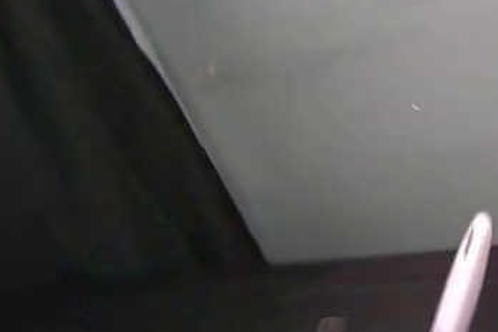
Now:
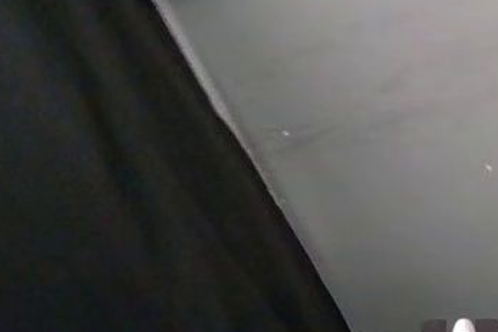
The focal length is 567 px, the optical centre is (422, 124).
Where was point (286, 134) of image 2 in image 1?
[212, 70]
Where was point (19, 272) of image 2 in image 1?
out of view
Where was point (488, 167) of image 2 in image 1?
[414, 106]
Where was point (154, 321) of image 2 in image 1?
[64, 258]
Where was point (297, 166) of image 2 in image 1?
[222, 104]
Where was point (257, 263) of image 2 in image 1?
[177, 203]
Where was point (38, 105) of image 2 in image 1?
out of view
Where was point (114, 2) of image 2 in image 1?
out of view
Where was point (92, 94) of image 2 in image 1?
out of view
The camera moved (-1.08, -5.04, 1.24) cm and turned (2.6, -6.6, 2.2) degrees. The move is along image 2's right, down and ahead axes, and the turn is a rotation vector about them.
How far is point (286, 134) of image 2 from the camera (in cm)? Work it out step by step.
Match in image 1: (212, 70)
Lens distortion: small
Without the rotation = (212, 70) rotated by (-2.6, 6.6, -2.2) degrees = (283, 104)
Parallax in y = 104 − 134 = -30 px
Pixels from centre = 104 − 124 = -20 px
Depth = (focal length × move down − pixels from centre × move ahead) ÷ parallax = (567 × (-5.04) − (-20) × 1.24) ÷ (-30) = (-2857.68 − (-24.8)) ÷ (-30) = -2832.88 ÷ (-30) = 94.4 cm
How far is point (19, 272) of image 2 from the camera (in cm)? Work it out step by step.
Match in image 1: out of view, so can't triangulate
Estimated depth ≈ 80.8 cm
